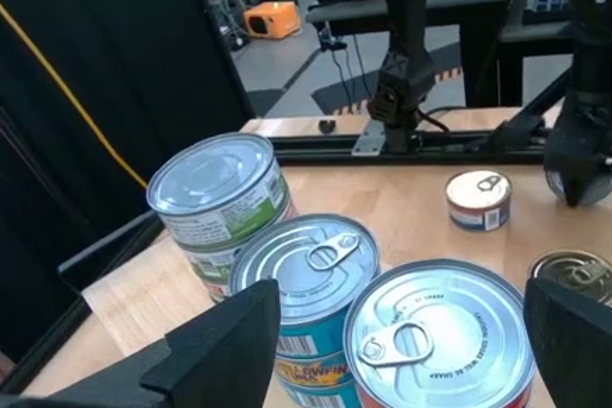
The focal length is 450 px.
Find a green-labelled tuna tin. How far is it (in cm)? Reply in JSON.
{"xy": [218, 190], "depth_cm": 27.4}
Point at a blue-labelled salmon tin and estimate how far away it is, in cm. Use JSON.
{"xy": [315, 250], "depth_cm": 26.6}
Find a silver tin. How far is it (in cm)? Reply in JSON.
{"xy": [436, 337], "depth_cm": 20.5}
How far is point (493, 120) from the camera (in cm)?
80.2
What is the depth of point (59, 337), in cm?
60.9
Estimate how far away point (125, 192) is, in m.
1.99
